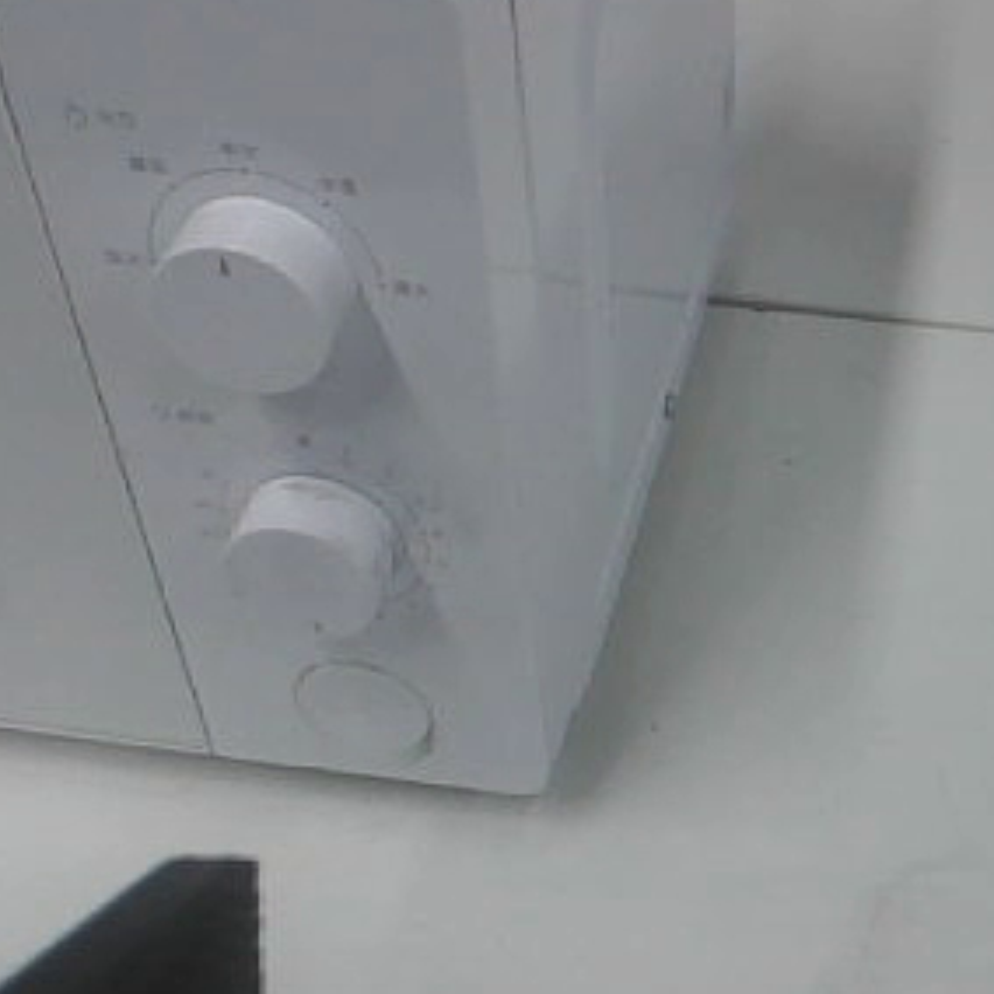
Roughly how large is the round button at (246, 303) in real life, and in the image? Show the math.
True size: about 3.8 cm
Opposite edges: (201, 373), (303, 218)
Size in pixels = sqrt((303 - 201)^2 + (373 - 218)^2) = 186 px
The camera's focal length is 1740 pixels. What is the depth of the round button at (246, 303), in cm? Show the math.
Depth = focal length * true size / size in pixels = 1740 * 3.8 / 186 = 35.5 cm
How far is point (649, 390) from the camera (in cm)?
52.8
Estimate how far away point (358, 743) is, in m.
0.454
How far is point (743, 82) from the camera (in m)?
0.750
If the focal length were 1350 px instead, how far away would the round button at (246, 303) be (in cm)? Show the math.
Depth = focal length * true size / size in pixels = 1350 * 3.8 / 186 = 27.6 cm
